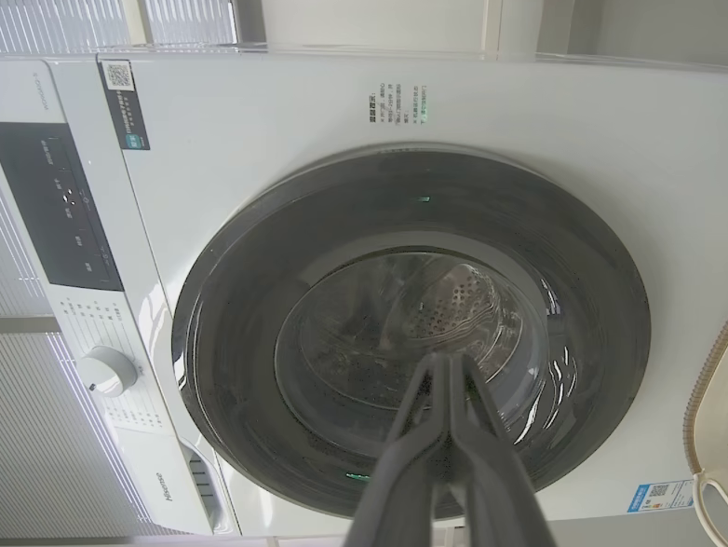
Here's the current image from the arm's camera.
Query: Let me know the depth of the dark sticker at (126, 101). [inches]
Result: 13.3
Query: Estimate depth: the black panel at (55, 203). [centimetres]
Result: 37.8
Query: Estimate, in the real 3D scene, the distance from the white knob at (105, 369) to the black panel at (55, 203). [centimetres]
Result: 17.3
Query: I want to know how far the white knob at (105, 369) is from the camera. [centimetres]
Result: 45.6
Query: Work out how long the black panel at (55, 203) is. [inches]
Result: 5.9
